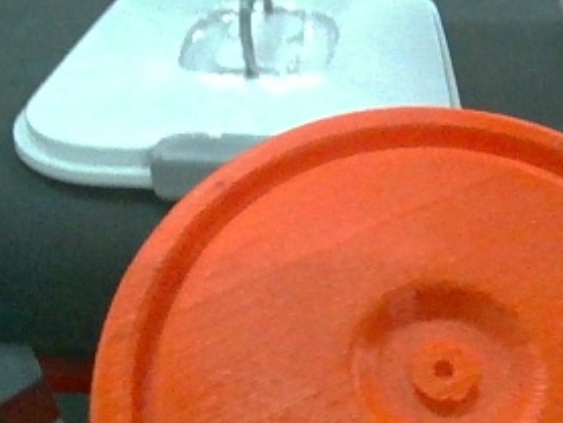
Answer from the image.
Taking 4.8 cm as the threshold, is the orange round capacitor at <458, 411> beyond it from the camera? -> Yes.
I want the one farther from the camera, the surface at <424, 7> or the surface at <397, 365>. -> surface at <424, 7>
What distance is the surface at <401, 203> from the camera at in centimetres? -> 6.6
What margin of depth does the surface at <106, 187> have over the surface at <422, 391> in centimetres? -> 34.9
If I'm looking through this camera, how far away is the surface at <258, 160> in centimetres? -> 6.9
